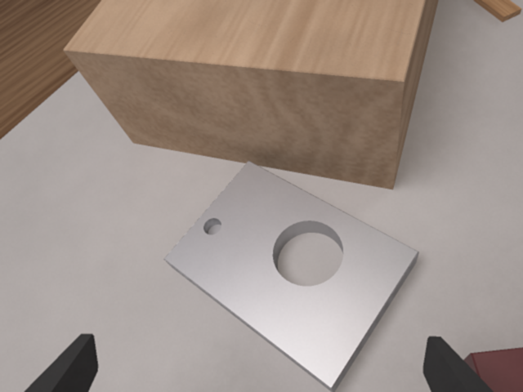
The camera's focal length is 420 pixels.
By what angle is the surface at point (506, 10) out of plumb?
89 degrees
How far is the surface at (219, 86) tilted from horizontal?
90 degrees
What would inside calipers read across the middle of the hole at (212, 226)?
1.0 cm
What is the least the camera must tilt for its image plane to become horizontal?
33 degrees
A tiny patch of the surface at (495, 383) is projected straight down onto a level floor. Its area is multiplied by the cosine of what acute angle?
0 degrees
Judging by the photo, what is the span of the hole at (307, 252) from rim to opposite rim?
3.3 cm
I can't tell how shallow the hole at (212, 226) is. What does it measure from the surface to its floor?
0.7 cm
